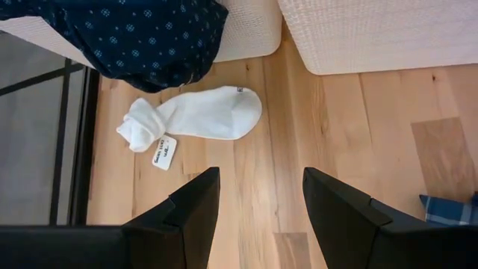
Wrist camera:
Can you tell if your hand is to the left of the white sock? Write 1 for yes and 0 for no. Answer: 0
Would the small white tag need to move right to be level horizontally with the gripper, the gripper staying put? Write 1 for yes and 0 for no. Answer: 1
